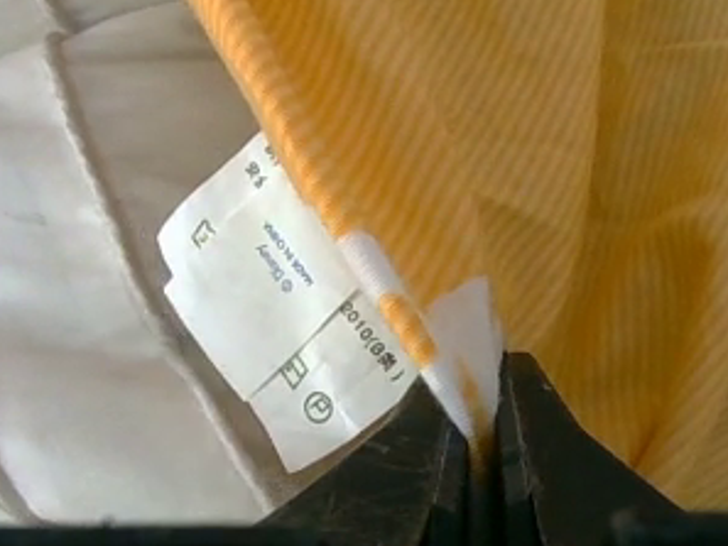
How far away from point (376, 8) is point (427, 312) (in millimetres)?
60

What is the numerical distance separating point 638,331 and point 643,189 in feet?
0.101

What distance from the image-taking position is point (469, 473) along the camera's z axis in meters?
0.105

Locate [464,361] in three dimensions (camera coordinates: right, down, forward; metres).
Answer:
(0.013, 0.011, 0.123)

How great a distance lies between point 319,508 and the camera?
8.8cm

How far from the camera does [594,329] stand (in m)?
0.182

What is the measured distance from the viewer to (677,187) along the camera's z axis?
0.188 metres

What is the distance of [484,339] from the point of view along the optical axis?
0.127 meters

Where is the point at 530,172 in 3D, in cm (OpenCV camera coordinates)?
(3.0, -1.8, 17.0)

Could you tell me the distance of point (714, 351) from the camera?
0.175m

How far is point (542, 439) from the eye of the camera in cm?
10.2

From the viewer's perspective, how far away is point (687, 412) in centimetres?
17.3

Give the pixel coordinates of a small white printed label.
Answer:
(283, 309)

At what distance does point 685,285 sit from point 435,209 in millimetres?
63

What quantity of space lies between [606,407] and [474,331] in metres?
0.060
